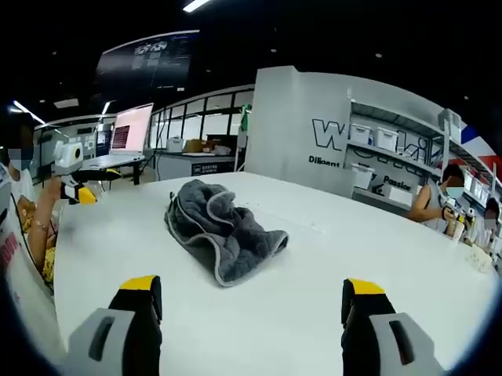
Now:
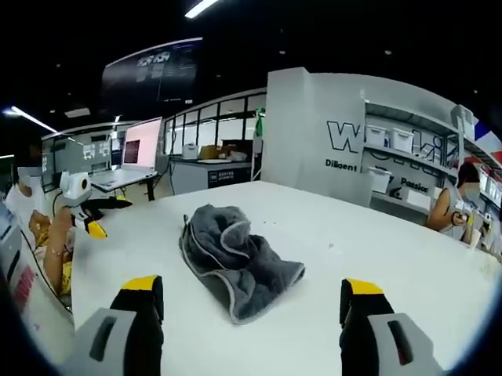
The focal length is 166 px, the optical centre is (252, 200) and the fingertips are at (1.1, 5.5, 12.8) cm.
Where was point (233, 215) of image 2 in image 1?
[218, 189]
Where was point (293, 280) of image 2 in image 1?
[277, 246]
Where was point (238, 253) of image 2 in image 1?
[223, 221]
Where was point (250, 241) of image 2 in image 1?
[235, 212]
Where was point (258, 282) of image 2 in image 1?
[242, 247]
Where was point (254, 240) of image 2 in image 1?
[238, 211]
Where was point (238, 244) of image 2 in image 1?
[224, 212]
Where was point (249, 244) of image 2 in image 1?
[233, 215]
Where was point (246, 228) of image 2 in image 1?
[231, 198]
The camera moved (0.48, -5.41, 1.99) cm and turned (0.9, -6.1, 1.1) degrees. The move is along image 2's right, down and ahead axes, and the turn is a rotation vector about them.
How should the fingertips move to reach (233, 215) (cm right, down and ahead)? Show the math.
Match in image 1: (218, 189)
Lens distortion: small
Without the rotation = (218, 189) rotated by (-0.9, 6.1, -1.1) degrees = (236, 192)
Shift in y = 192 - 215 = -23 px
Pixels from centre = 192 - 200 = -8 px
Depth = (focal length * move down - pixels from centre * move ahead) / shift = (166 * (-5.41) - (-8) * 1.99) / (-23) = (-898.06 - (-15.92)) / (-23) = -882.14 / (-23) = 38.4 cm
Right of the camera = (x - centre x) * depth / focal length = (233 - 252) * 38.4 / 166 = -4.4 cm
Down from the camera = (y - centre y) * depth / focal length = (215 - 200) * 38.4 / 166 = 3.5 cm
From the fingertips = (right, down, depth) - fingertips = (-4.4, 3.5, 38.4) - (1.1, 5.5, 12.8) = (-5.5, -2.0, 25.6) cm
Between the fingers? no
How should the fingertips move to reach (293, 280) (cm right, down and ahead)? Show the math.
Match in image 1: (277, 246)
Lens distortion: too large to triangulate
Depth by eye ~ 25.2 cm
Right of the camera ~ 7.1 cm
Down from the camera ~ 13.7 cm
From the fingertips = (right, down, depth) - fingertips = (7.1, 13.7, 25.2) - (1.1, 5.5, 12.8) = (6.0, 8.2, 12.4) cm
Between the fingers? no
